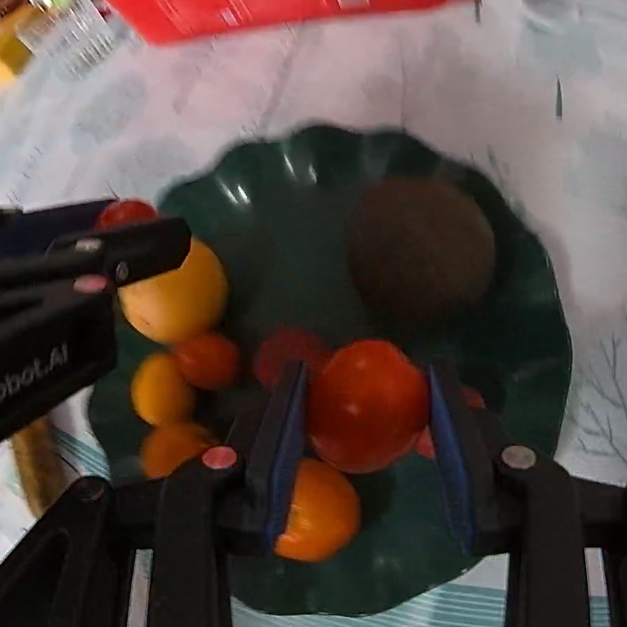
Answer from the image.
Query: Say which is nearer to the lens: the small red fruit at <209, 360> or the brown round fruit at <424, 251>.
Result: The brown round fruit is closer to the camera.
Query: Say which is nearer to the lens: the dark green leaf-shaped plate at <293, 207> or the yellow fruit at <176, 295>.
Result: The yellow fruit is closer to the camera.
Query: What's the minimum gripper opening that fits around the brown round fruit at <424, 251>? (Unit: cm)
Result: Around 6 centimeters, I'd say.
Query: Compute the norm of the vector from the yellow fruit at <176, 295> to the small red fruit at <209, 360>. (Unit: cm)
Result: Close to 3 centimeters.
